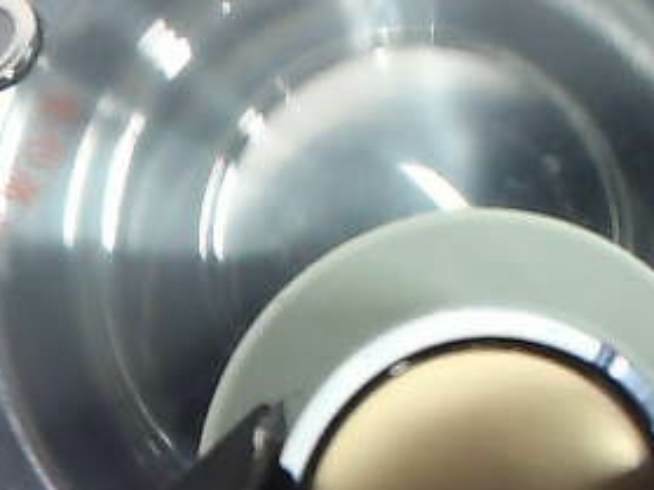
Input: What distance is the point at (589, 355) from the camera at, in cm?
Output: about 11.2 centimetres
